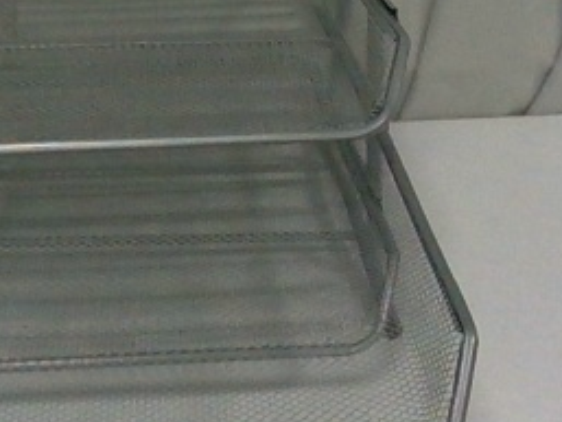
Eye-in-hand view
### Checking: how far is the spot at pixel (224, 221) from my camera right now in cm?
63.4cm

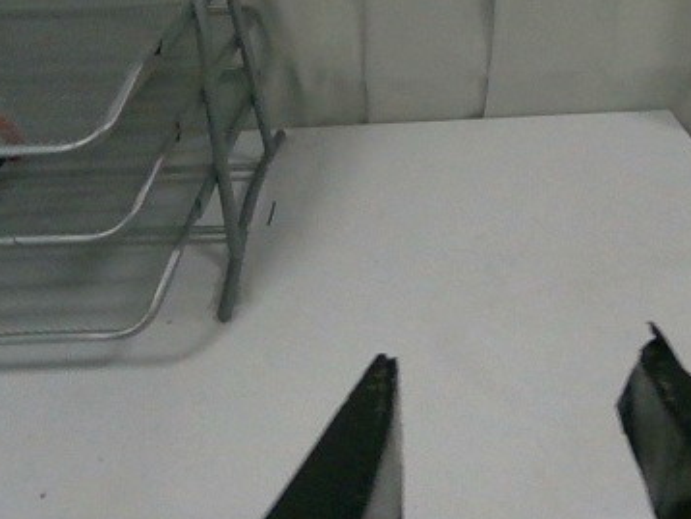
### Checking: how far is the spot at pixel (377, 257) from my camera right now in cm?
58.0cm

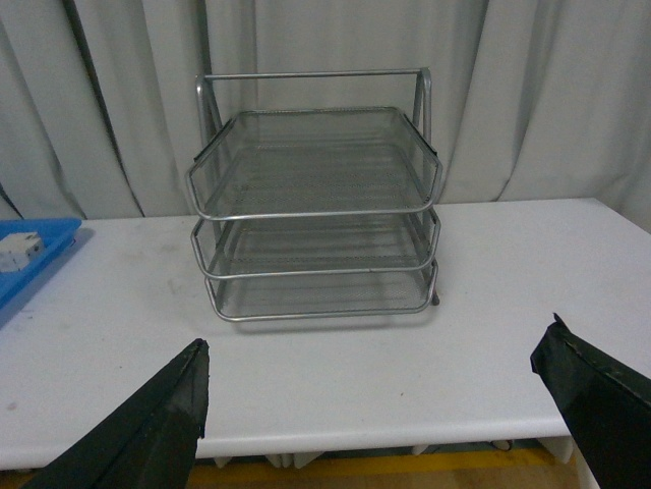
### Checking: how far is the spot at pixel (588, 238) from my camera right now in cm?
65.8cm

